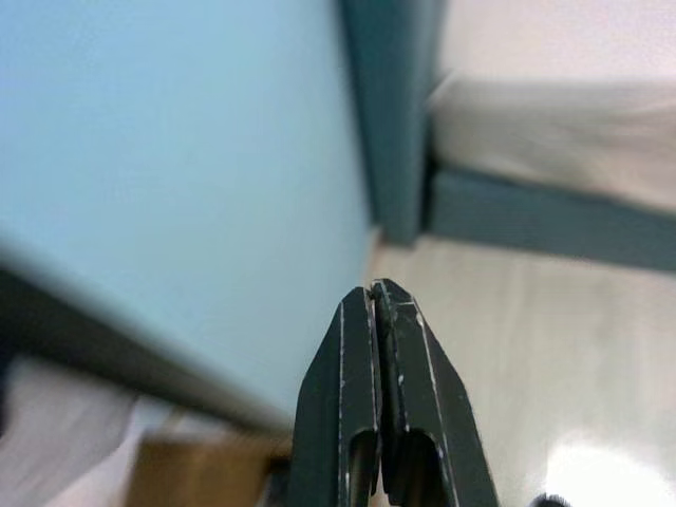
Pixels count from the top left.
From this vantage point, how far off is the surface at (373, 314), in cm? 9.0 cm.
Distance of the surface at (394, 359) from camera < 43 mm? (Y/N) N.
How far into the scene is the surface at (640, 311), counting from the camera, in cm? 85.9 cm.
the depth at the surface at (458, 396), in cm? 7.4 cm.
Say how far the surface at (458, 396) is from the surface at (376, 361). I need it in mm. 15 mm.
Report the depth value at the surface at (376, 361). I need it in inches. 3.1 in.
